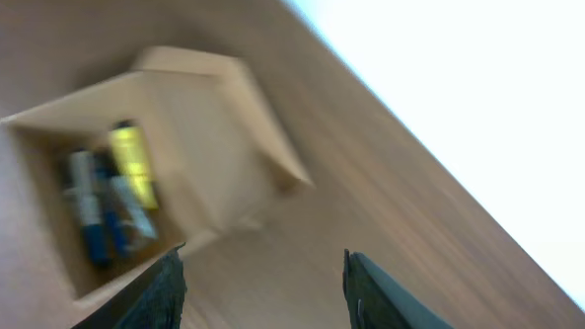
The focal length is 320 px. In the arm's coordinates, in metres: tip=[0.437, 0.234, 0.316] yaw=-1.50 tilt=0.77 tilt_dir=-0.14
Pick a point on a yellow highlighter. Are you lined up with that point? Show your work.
Yellow highlighter: at (125, 135)
Spot straight below the gripper: (215, 257)
Gap right in the image ≈ -0.122 m
Gap up in the image ≈ 0.145 m
Image right, in the arm's axes = (cos(yaw), sin(yaw)) = (cos(-1.50), sin(-1.50)) = (0.071, -0.997)
Image up, in the arm's axes = (-sin(yaw), cos(yaw)) = (0.997, 0.071)
Move = gap right × image right + gap up × image up = -0.122 × (0.071, -0.997) + 0.145 × (0.997, 0.071) = (0.136, 0.132) m
Goal = tip + move = (0.437, 0.234) + (0.136, 0.132) = (0.573, 0.366) m
Distance to move = √(0.136² + 0.132²) = 0.190 m
Lined up (within 0.02 m)? 0.190 ≥ 0.02, so no
